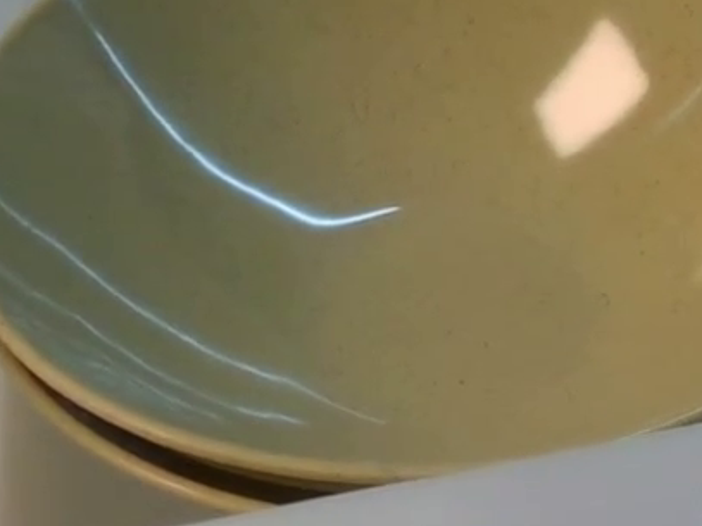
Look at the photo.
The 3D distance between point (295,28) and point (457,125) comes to 0.054 meters.
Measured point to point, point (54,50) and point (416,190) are 0.106 meters apart.
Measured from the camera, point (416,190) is 0.443 meters away.
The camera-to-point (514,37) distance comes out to 0.439 meters.
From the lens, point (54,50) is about 0.407 meters away.
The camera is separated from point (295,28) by 0.442 meters.
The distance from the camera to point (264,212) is 0.433 meters.
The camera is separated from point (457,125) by 0.445 meters.
